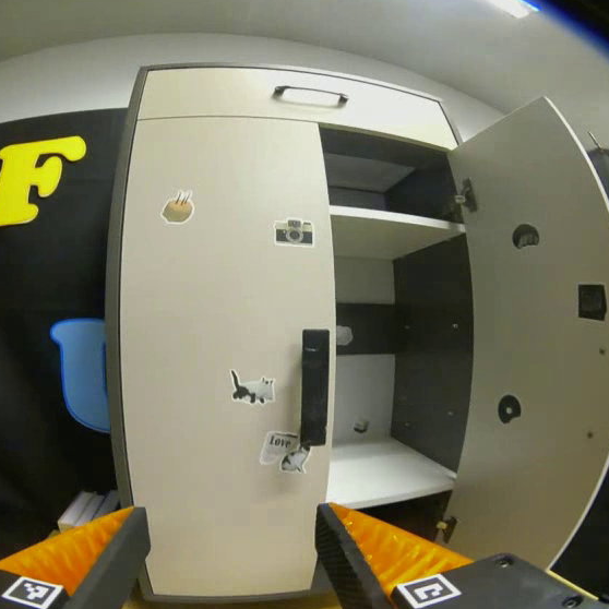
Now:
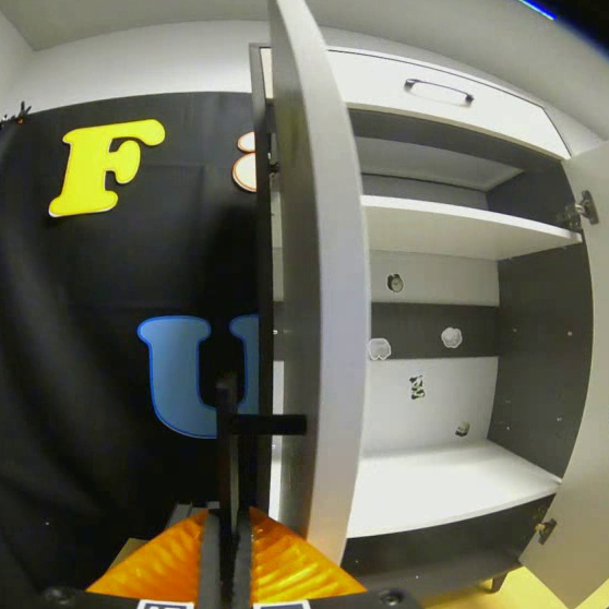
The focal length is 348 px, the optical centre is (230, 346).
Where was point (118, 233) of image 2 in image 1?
[38, 241]
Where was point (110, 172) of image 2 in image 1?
[34, 187]
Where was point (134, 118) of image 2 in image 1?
[61, 134]
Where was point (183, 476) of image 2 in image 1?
[90, 468]
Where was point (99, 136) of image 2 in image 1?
[28, 152]
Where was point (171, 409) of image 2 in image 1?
[81, 406]
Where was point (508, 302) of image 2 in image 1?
[402, 300]
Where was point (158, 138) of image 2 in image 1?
[80, 153]
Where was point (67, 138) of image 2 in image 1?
[0, 153]
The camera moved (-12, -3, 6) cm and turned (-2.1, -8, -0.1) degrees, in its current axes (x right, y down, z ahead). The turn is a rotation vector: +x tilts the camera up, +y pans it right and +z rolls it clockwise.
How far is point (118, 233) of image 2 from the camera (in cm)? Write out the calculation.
In image 1: (38, 241)
Lens distortion: too large to triangulate
Depth by eye ≈ 73.0 cm
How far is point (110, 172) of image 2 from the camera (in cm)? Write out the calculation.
In image 1: (34, 187)
Lens distortion: too large to triangulate
Depth by eye ≈ 71.8 cm
